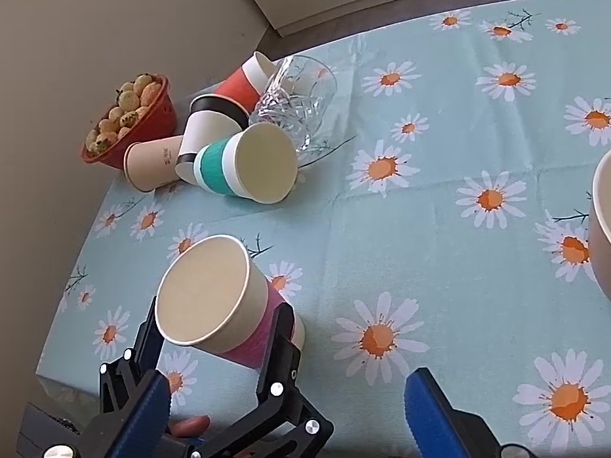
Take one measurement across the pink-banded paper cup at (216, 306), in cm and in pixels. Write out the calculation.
Real size: about 7.0 cm
Edge pixels: (202, 351), (239, 240)
Apparent size = sqrt((239 - 202)^2 + (351 - 240)^2) = 117 px
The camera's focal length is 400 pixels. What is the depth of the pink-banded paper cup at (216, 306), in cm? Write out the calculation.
Depth = focal length * real size / apparent size = 400 * 7.0 / 117 = 23.9 cm
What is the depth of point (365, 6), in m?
1.390
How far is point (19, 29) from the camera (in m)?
0.662
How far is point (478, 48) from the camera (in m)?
0.353
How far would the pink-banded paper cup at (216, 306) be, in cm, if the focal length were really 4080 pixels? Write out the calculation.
Depth = focal length * real size / apparent size = 4080 * 7.0 / 117 = 244.1 cm
